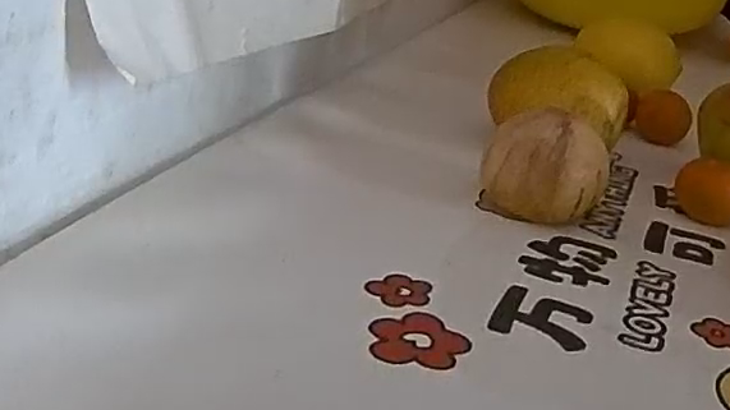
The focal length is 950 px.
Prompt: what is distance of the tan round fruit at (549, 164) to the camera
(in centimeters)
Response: 34.9

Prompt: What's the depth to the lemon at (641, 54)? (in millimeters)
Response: 492

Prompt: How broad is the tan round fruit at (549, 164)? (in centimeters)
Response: 4.7

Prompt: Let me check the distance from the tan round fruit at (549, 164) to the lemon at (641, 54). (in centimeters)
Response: 17.7

